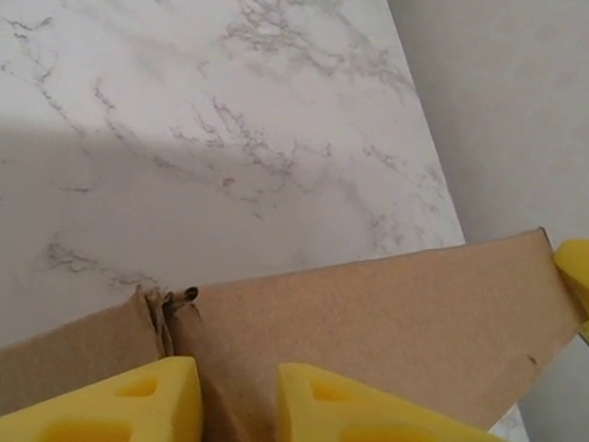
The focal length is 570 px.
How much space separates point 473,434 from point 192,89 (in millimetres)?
340

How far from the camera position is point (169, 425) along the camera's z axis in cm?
6.9

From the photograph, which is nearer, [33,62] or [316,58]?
[33,62]

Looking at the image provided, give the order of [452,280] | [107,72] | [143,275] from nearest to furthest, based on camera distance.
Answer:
[452,280] → [143,275] → [107,72]

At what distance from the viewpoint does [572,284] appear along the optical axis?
298 mm

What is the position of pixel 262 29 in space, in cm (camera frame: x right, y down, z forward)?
(-2.8, -16.5, 48.2)

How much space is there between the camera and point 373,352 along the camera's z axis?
0.471 feet

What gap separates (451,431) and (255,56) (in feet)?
1.383

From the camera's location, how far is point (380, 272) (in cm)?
16.4

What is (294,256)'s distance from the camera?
412mm

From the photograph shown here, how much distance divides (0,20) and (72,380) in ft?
0.756

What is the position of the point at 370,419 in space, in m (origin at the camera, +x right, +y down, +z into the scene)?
(0.009, 0.025, 0.073)

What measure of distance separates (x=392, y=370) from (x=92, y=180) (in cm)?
20.0

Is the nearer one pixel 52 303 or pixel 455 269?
pixel 455 269

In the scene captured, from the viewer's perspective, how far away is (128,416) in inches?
2.73

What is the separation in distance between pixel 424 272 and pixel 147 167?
0.630 ft

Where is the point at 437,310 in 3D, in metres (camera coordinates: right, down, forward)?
(0.043, 0.027, 0.180)

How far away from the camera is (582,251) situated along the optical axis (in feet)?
0.977

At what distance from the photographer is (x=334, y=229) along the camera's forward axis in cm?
47.0

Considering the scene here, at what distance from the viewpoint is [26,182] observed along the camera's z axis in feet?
0.835

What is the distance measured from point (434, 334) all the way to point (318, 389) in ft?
0.321

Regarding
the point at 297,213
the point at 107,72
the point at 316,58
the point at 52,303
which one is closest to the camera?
the point at 52,303
